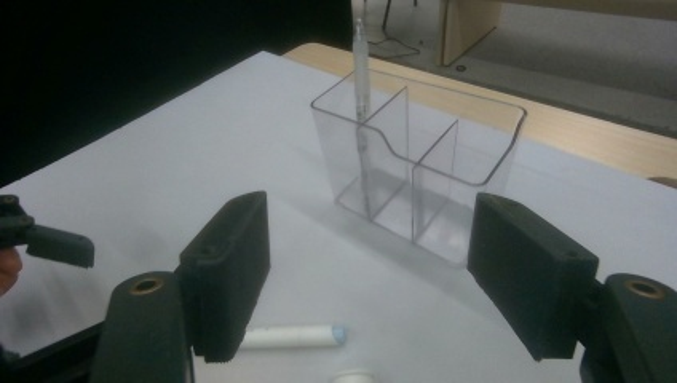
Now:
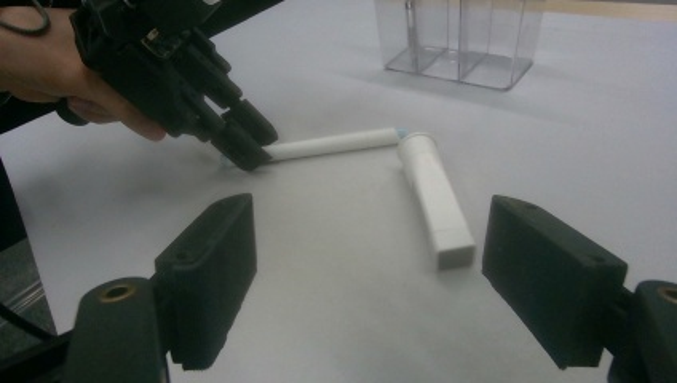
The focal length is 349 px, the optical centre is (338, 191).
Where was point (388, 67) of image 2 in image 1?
[339, 201]
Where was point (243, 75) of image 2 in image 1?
[182, 183]
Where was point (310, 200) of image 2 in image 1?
out of view
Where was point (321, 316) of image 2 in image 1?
out of view
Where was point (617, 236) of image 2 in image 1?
out of view
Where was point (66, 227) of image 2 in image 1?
out of view
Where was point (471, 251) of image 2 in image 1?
out of view
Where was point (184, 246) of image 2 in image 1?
on the gripper
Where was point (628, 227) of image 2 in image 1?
out of view
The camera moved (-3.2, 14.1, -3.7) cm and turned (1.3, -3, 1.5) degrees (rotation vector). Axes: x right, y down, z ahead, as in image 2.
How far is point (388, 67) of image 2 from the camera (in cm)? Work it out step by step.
Match in image 1: (339, 201)
Lens distortion: small
With the camera's turn undone = (339, 201) rotated by (-1.3, 3, -1.5) degrees = (358, 209)
Disparity in y = 209 - 67 = 142 px
Pixels from centre = 209 - 191 = 18 px
Depth = (focal length * move down - pixels from centre * move ahead) / disparity = (349 * 14.1 - 18 * (-3.7)) / 142 = (4920.9 - (-66.6)) / 142 = 4987.5 / 142 = 35.1 cm
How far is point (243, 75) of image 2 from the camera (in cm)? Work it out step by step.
Match in image 1: (182, 183)
Lens distortion: small
With the camera's turn undone = (182, 183) rotated by (-1.3, 3, -1.5) degrees = (203, 195)
Disparity in y = 195 - 75 = 120 px
Pixels from centre = 195 - 191 = 4 px
Depth = (focal length * move down - pixels from centre * move ahead) / disparity = (349 * 14.1 - 4 * (-3.7)) / 120 = (4920.9 - (-14.8)) / 120 = 4935.7 / 120 = 41.1 cm
